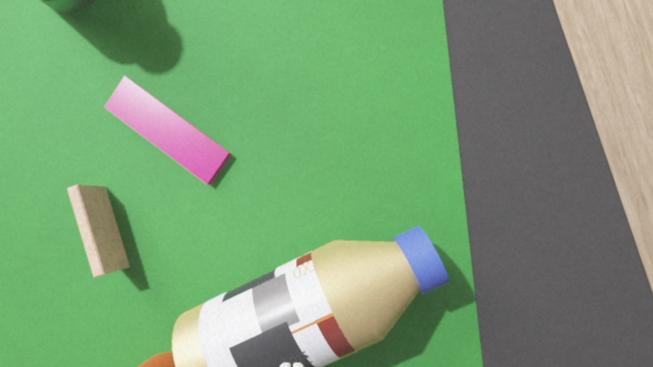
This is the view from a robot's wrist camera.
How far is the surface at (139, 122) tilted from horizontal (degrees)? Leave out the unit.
0
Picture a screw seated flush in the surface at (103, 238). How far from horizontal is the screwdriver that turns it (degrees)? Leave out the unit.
0
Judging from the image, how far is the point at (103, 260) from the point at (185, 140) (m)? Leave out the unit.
0.082
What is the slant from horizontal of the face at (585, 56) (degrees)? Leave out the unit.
0
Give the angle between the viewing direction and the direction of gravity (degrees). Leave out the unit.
4
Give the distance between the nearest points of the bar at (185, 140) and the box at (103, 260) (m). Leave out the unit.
0.040
